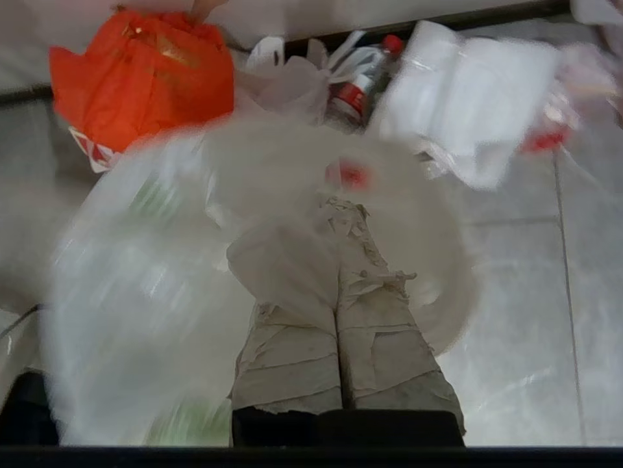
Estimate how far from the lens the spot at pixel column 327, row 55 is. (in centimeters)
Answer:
I'd estimate 77.9 cm.
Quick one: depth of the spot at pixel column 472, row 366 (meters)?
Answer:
Roughly 0.792 m.
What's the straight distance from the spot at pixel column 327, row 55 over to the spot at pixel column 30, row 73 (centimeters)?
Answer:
About 56.3 cm, straight-line.
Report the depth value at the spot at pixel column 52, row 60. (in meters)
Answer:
0.544 m, roughly.
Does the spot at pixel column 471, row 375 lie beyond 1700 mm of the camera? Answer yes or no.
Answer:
No.
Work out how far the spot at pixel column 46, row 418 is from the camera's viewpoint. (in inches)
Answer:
The camera is 24.7 in from the spot at pixel column 46, row 418.
